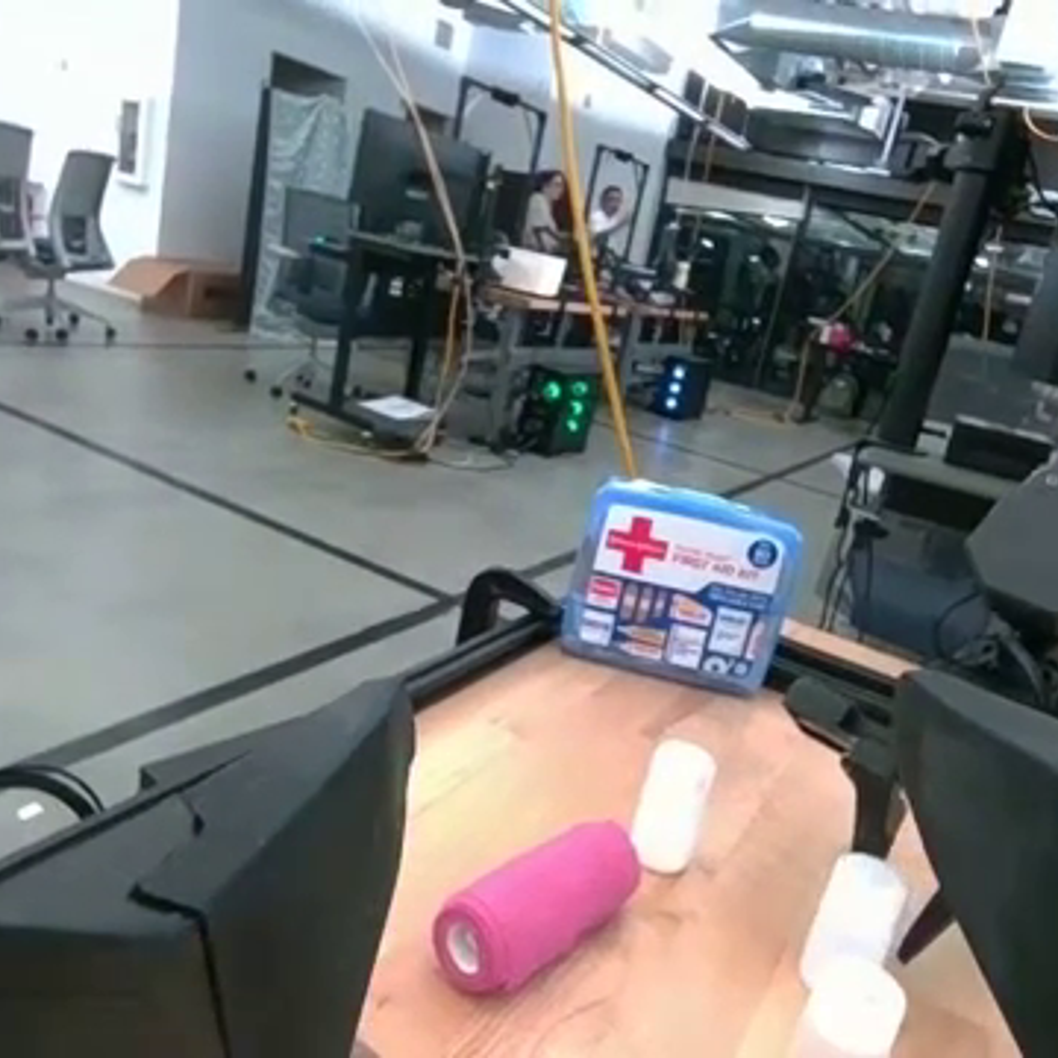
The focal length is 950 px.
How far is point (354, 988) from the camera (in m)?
0.09
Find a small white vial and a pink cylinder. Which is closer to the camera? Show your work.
Small white vial: at (668, 818), depth ≈ 48.3 cm
Pink cylinder: at (524, 912), depth ≈ 39.1 cm
Comparison: 39.1 < 48.3
Answer: pink cylinder
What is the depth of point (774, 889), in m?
0.50
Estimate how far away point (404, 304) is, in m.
5.04
